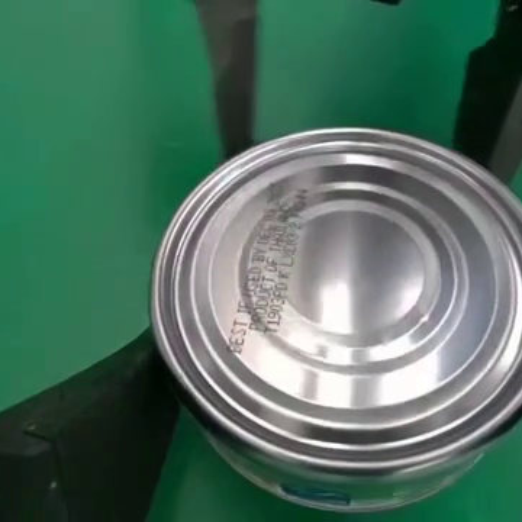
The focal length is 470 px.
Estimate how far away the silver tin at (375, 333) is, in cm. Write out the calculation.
True span ≈ 7.8 cm
Opposite edges: (215, 172), (486, 444)
Span in the image = √((486 − 215)² + (444 − 172)²) = 384 px
Depth = focal length × true span ÷ span in the image = 470 × 7.8 ÷ 384 = 9.5 cm
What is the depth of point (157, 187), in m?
0.155
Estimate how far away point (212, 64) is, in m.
0.122
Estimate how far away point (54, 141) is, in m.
0.161
